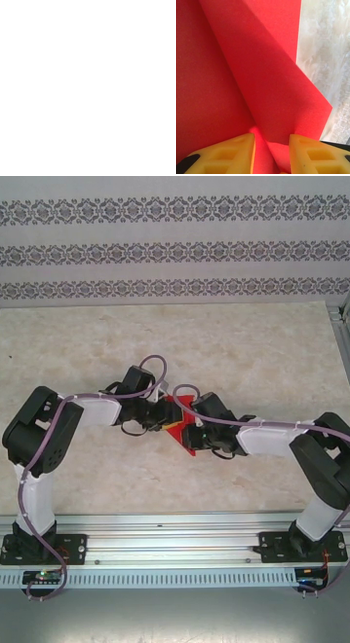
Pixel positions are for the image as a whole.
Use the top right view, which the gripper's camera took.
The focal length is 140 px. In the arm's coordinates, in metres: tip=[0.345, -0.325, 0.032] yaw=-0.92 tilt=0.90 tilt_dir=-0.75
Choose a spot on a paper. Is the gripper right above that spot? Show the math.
Paper: at (266, 72)
Going straight down, the gripper lands at: (267, 137)
Error right in the picture ≈ 0.001 m
Error up in the picture ≈ 0.044 m
Picture right, in the arm's axes = (cos(yaw), sin(yaw)) = (cos(-0.92), sin(-0.92)) = (0.606, -0.796)
Picture up, in the arm's axes = (-sin(yaw), cos(yaw)) = (0.796, 0.606)
Move = error right · picture right + error up · picture up = 0.001 · (0.606, -0.796) + 0.044 · (0.796, 0.606) = (0.036, 0.026) m
New position = tip + move = (0.345, -0.325) + (0.036, 0.026) = (0.381, -0.299) m
Length of the move = √(0.036² + 0.026²) = 0.044 m
Lined up (within 0.02 m)? 0.044 ≥ 0.02, so no
